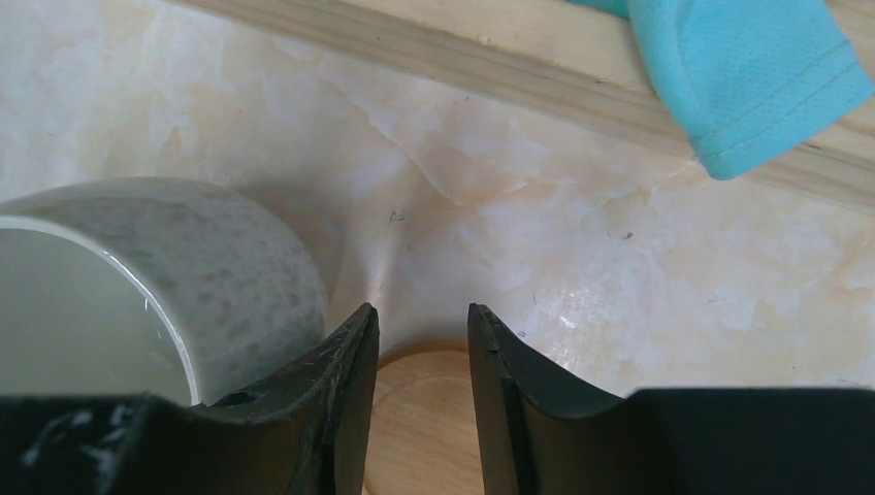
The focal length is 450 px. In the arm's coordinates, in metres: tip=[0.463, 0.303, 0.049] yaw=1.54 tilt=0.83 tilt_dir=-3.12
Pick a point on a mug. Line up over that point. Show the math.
Mug: at (162, 293)
Going straight down, the gripper lands at: (430, 300)
Gap right in the image ≈ -0.049 m
Gap up in the image ≈ 0.013 m
Image right, in the arm's axes = (cos(yaw), sin(yaw)) = (cos(1.54), sin(1.54)) = (0.031, 1.000)
Image up, in the arm's axes = (-sin(yaw), cos(yaw)) = (-1.000, 0.031)
Move = gap right × image right + gap up × image up = -0.049 × (0.031, 1.000) + 0.013 × (-1.000, 0.031) = (-0.015, -0.049) m
Target = tip + move = (0.463, 0.303) + (-0.015, -0.049) = (0.448, 0.254) m
Distance to move = √((-0.015)² + (-0.049)²) = 0.051 m
Lined up to begin with (within 0.02 m)? 0.051 ≥ 0.02, so no
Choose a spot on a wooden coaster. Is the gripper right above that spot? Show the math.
Wooden coaster: at (423, 449)
Going straight down, the gripper lands at: (430, 300)
Gap right in the image ≈ -0.003 m
Gap up in the image ≈ -0.061 m
Image right, in the arm's axes = (cos(yaw), sin(yaw)) = (cos(1.54), sin(1.54)) = (0.031, 1.000)
Image up, in the arm's axes = (-sin(yaw), cos(yaw)) = (-1.000, 0.031)
Move = gap right × image right + gap up × image up = -0.003 × (0.031, 1.000) + (-0.061) × (-1.000, 0.031) = (0.061, -0.005) m
Target = tip + move = (0.463, 0.303) + (0.061, -0.005) = (0.524, 0.298) m
Distance to move = √(0.061² + (-0.005)²) = 0.061 m
Lined up (within 0.02 m)? 0.061 ≥ 0.02, so no
